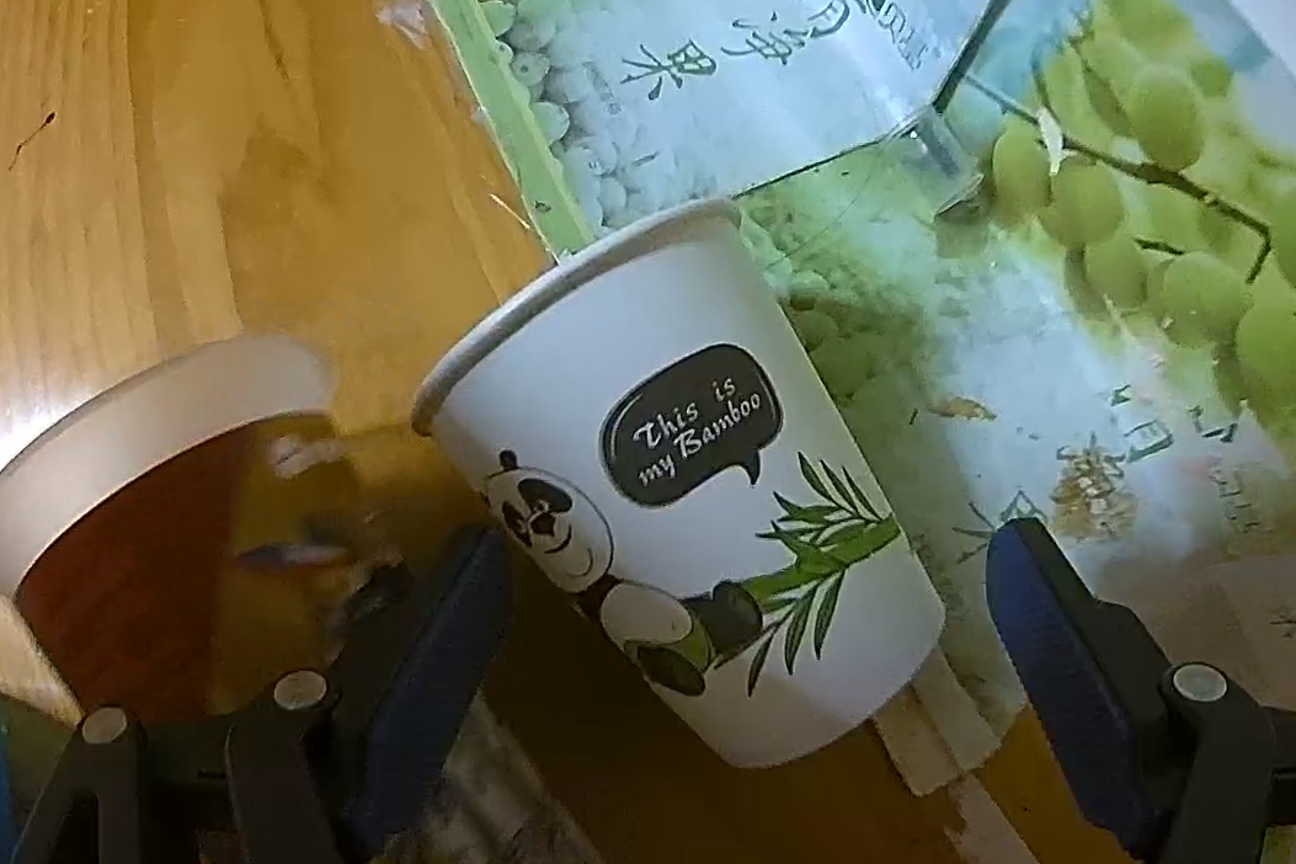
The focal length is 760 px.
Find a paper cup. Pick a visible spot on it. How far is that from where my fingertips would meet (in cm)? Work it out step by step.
Where the fingertips would meet: at (759, 537), depth: about 12.9 cm
Paper cup: at (641, 417), depth: about 10.7 cm
Ahead = object depth - fingertip depth = 10.7 - 12.9 = -2.2 cm
Right of the fingertips: about -1.7 cm
Down from the fingertips: about -2.4 cm
Total distance = sqrt(ahead^2 + right^2 + down^2) = sqrt((-2.2)^2 + (-1.7)^2 + (-2.4)^2) = 3.7 cm
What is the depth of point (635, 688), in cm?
15.0
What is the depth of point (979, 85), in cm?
18.2
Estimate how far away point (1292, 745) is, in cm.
6.1
